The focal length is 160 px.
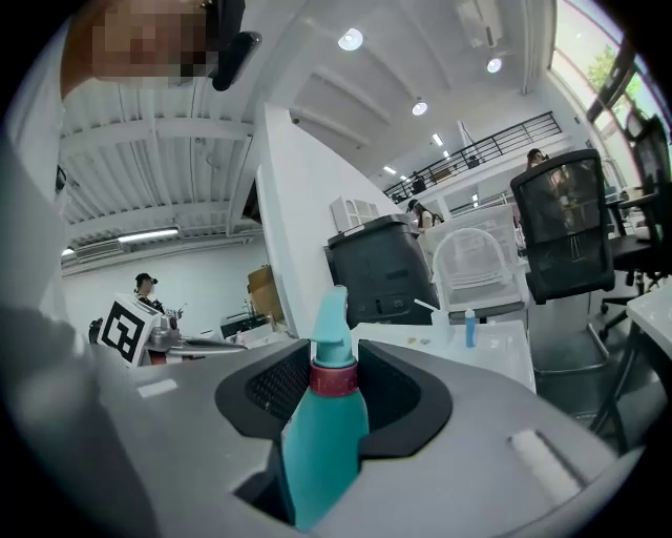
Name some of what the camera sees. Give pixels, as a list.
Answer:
- teal spray bottle [323, 441]

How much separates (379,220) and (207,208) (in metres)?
3.047

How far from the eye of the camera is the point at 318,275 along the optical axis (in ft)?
3.075

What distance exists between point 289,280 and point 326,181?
2.037 meters

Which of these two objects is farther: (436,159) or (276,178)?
(436,159)

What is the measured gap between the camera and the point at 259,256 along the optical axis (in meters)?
3.985

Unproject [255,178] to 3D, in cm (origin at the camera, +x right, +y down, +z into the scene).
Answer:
(-110.5, -116.3, 187.2)

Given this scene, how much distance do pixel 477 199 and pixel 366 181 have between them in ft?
13.712

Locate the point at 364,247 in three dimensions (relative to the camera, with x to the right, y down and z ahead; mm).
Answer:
(162, -93, 906)

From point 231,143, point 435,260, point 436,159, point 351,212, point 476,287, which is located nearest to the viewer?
point 435,260

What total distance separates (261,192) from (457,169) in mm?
5752

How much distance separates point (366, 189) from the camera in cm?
314.7

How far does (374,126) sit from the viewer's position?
4.364 meters

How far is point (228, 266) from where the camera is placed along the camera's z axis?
3.450m

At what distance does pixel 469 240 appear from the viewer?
0.639 m

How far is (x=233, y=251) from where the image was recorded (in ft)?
11.830

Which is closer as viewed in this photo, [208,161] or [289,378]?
[289,378]

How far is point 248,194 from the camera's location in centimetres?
222.8
